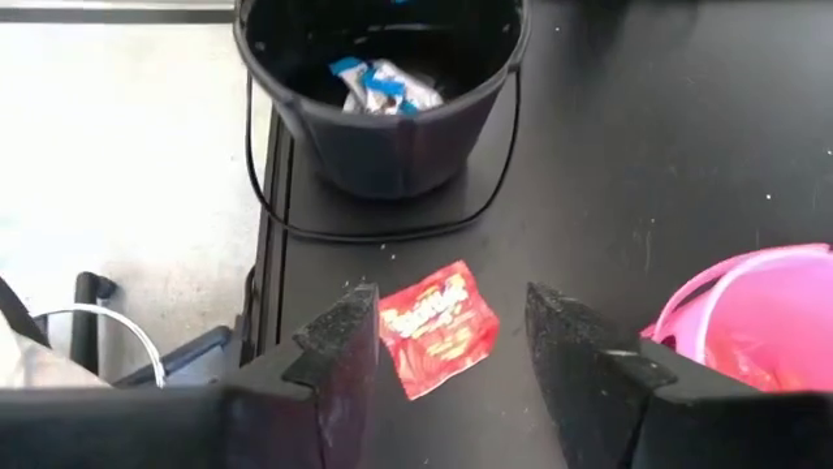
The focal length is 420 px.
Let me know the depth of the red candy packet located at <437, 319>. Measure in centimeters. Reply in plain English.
The red candy packet located at <437, 319> has a depth from the camera of 31.3 cm.

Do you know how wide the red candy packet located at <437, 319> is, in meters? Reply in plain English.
The true width of the red candy packet located at <437, 319> is 0.079 m.

